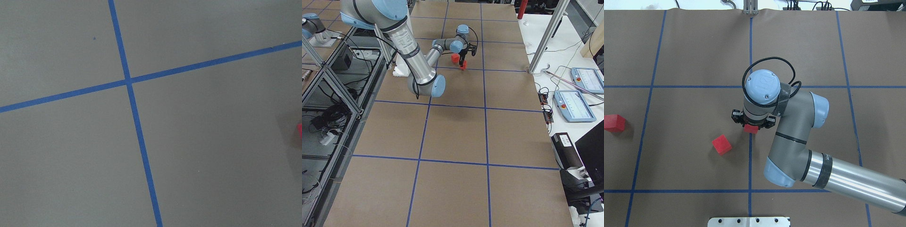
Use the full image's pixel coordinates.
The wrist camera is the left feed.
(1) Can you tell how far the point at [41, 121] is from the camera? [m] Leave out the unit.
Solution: 0.391
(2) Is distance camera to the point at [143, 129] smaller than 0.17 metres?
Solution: no
